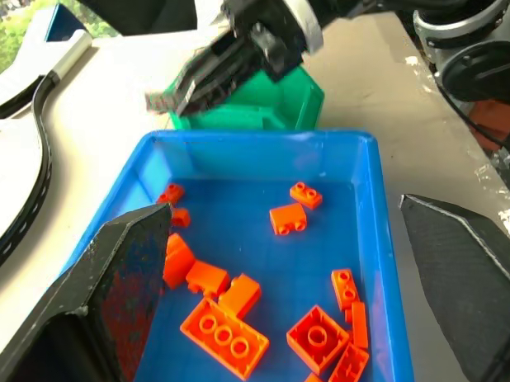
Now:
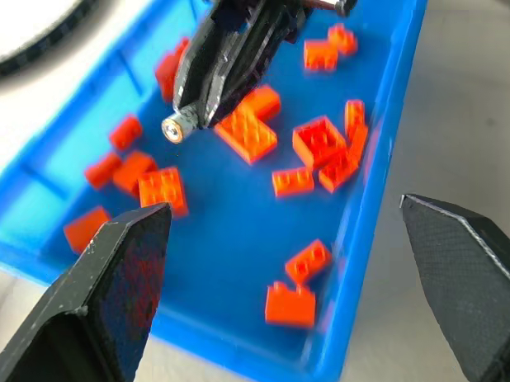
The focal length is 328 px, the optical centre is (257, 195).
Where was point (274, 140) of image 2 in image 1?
[265, 341]
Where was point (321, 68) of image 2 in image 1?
[292, 231]
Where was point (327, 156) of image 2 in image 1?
[331, 357]
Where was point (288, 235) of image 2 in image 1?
out of view
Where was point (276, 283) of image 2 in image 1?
out of view
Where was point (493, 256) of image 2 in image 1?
on the gripper
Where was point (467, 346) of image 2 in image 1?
on the gripper
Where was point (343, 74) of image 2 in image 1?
[317, 234]
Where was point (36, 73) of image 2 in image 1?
out of view
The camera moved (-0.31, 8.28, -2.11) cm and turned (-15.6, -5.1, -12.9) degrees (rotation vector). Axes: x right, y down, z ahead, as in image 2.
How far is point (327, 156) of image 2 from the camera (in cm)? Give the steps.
In image 1: (331, 357)
Lens distortion: small
Without the rotation = (331, 357) rotated by (15.6, 5.1, 12.9) degrees = (328, 274)
Shift in y = 274 − 156 = 118 px
Pixels from centre = 274 − 195 = 79 px
Depth = (focal length × move down − pixels from centre × move ahead) ÷ shift = (328 × 8.28 − 79 × (-2.11)) ÷ 118 = (2715.84 − (-166.69)) ÷ 118 = 2882.53 ÷ 118 = 24.4 cm
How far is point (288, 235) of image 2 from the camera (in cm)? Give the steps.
In image 1: out of view, so can't triangulate
Depth by eye ≈ 23.3 cm
